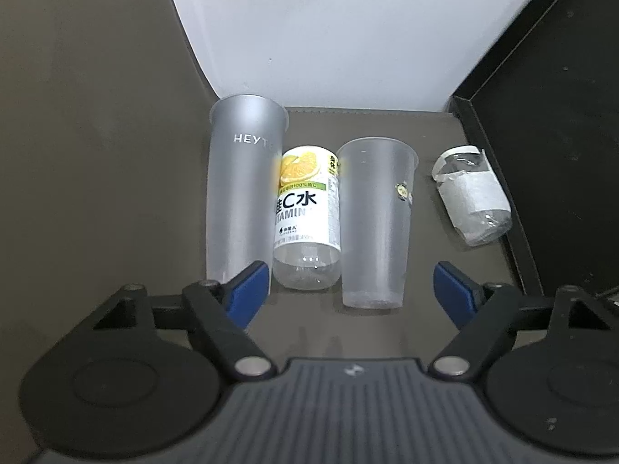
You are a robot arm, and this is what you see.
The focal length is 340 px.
- To get the black board at pixel x=585, y=119 out of the picture by the shortest sideways route, do I slide it left or right?
- Right
- After a horizontal flip of the picture, would the frosted grey HEYTEA cup at pixel x=243, y=192 sit further to the right or left than the small paper-wrapped jar at pixel x=474, y=196?
- Right
- A mislabeled point sits on the small paper-wrapped jar at pixel x=474, y=196 although it was supposed to mark the frosted grey HEYTEA cup at pixel x=243, y=192. Is the mistake an offset to the left or right?
- Right
